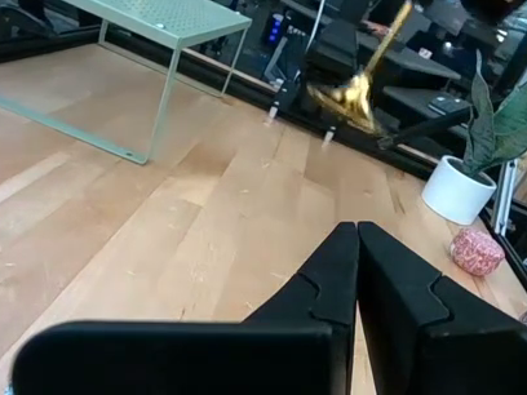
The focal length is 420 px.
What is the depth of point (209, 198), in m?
0.424
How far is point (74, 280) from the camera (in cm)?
27.1
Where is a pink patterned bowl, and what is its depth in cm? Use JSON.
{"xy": [475, 252], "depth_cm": 51.8}
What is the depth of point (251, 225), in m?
0.413
